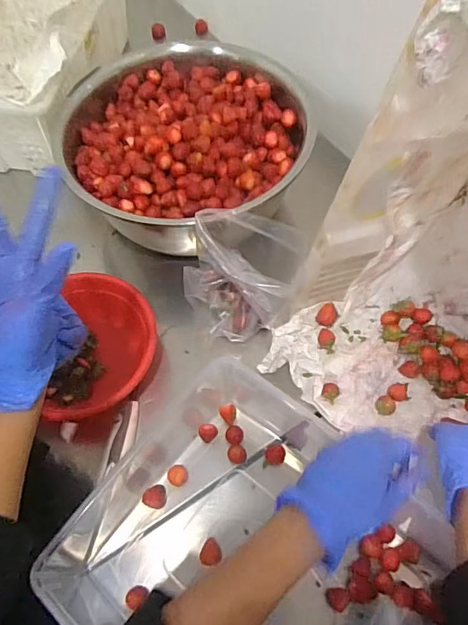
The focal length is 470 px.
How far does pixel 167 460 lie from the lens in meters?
0.584

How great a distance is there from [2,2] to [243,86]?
64.6 cm

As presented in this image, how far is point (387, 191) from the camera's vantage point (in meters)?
0.486

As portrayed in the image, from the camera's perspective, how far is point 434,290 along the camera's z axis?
606 millimetres

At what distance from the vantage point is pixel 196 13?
41.12 inches

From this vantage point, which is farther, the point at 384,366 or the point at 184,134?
the point at 184,134

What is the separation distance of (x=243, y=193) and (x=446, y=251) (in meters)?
0.281

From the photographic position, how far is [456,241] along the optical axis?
55.0 cm

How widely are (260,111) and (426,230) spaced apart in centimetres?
34.2

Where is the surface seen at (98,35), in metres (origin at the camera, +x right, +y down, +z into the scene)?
(-0.248, -0.506, 0.852)

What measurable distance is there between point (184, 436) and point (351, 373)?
9.01 inches

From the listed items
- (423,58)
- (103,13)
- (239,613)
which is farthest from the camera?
(103,13)

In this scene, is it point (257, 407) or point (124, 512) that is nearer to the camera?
point (124, 512)

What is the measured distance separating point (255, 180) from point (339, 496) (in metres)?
0.483

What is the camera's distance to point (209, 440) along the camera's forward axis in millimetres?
584

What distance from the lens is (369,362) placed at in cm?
59.9

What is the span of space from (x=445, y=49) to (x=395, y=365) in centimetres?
38.4

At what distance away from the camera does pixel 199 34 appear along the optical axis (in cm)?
101.2

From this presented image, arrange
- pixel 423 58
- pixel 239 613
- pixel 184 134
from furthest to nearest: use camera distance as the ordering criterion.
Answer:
pixel 184 134 > pixel 423 58 > pixel 239 613

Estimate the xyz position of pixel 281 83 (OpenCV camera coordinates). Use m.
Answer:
(0.072, -0.347, 0.705)

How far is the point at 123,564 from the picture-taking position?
522 millimetres

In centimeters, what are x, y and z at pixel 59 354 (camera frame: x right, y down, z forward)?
(-14.6, 3.5, 38.9)

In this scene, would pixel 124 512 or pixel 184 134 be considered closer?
pixel 124 512
